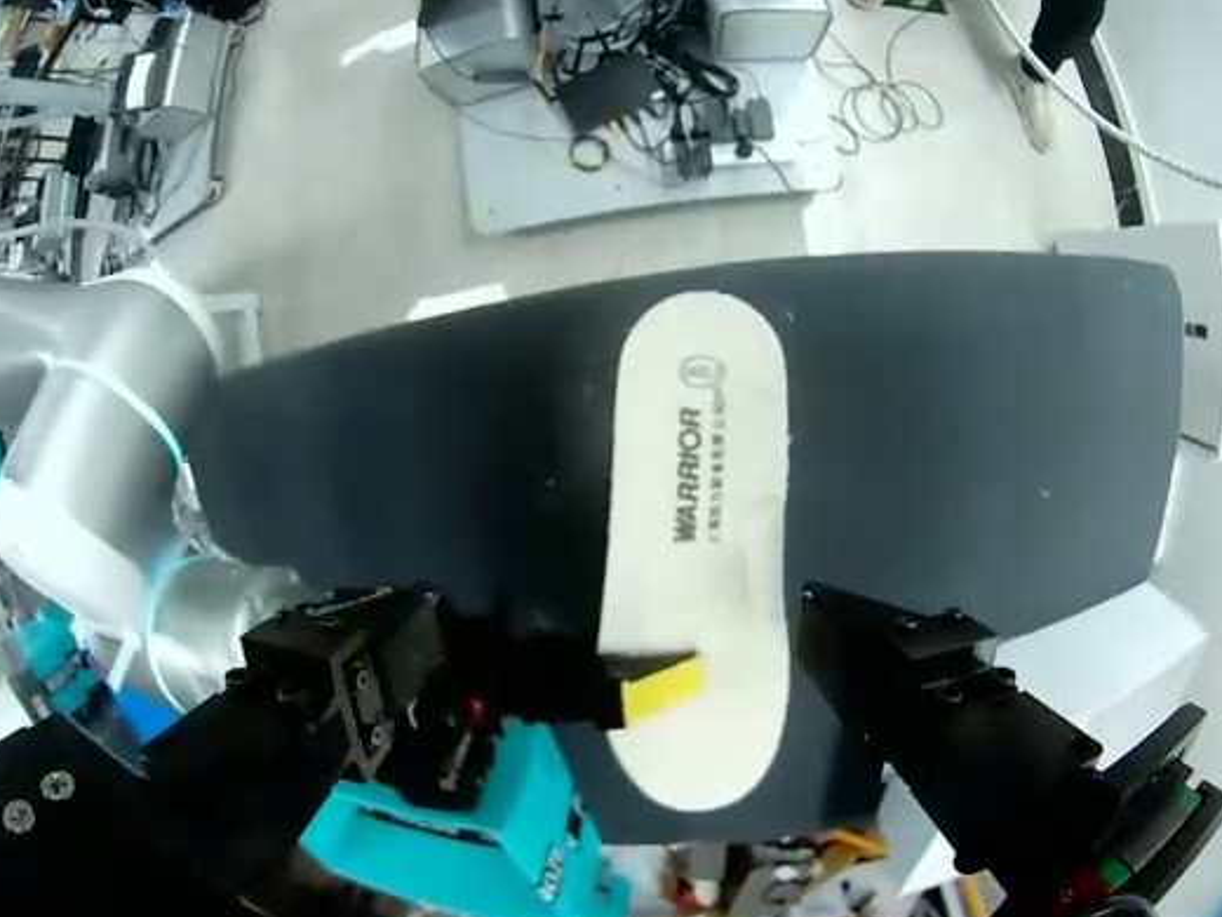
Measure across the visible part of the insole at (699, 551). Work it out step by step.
True size ~ 6.7 cm
Opposite edges: (609, 551), (781, 551)
Apparent size = 781 - 609 = 172 px
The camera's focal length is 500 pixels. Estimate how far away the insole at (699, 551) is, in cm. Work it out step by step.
Distance from the camera = focal length * true size / apparent size = 500 * 6.7 / 172 = 19.5 cm
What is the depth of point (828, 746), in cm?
41.4
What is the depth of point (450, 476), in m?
0.393
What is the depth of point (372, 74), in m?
0.994
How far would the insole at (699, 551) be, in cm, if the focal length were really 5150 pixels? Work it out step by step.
Distance from the camera = focal length * true size / apparent size = 5150 * 6.7 / 172 = 200.6 cm
